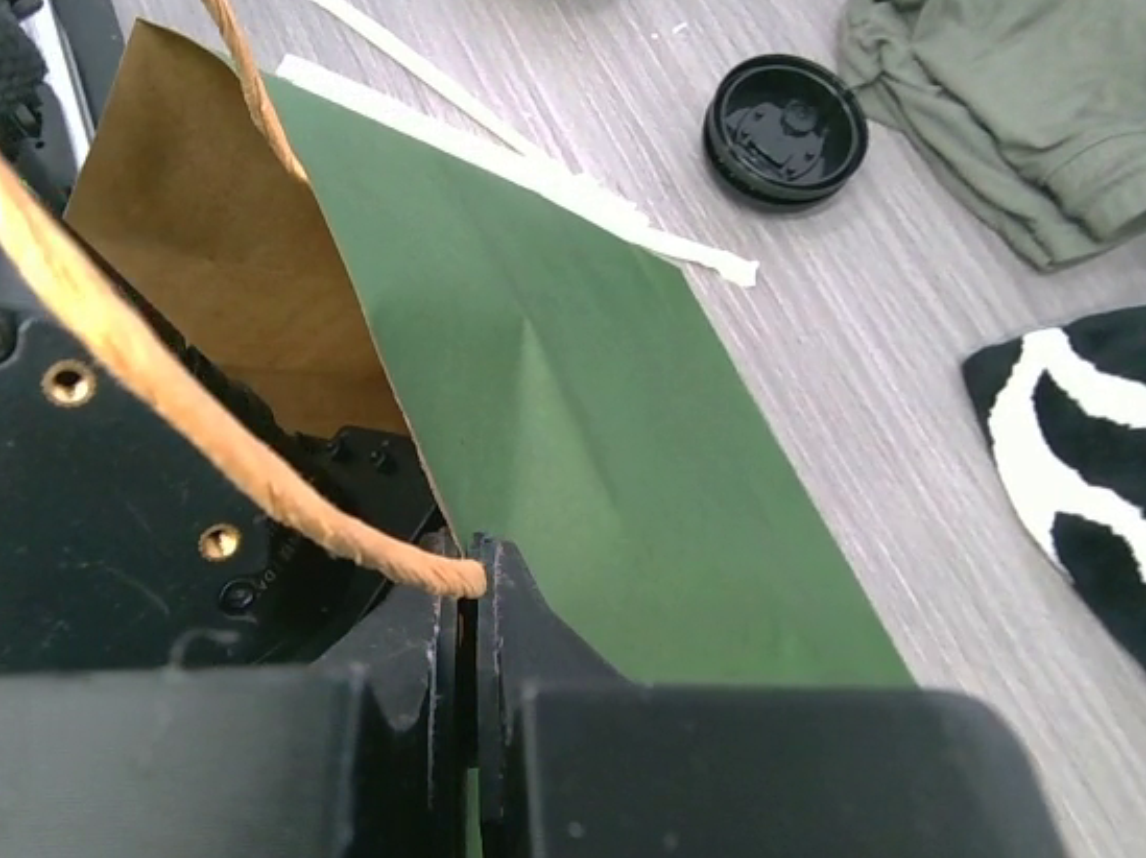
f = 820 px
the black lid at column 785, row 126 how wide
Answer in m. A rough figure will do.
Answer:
0.09 m.
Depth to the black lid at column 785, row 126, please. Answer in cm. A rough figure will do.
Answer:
47 cm.
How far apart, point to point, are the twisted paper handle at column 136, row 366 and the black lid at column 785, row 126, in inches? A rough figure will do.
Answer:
19 in.
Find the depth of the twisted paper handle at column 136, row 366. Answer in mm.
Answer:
80 mm.
